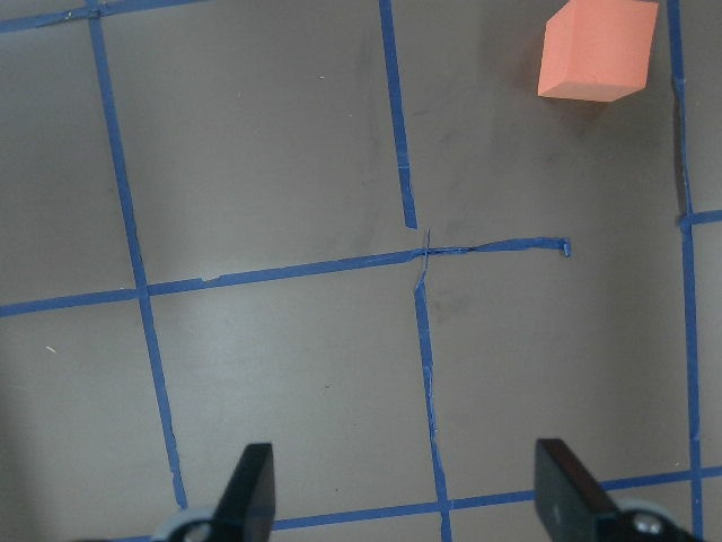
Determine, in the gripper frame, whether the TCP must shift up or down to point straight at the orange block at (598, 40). You'd move up.
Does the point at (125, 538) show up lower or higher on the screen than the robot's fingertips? The point at (125, 538) is lower in the image.
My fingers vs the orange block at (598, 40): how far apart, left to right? Should be 15.7 centimetres to the right.
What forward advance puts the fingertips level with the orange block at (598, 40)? 24.4 centimetres in the pointing direction.
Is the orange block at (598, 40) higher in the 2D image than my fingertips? Yes.
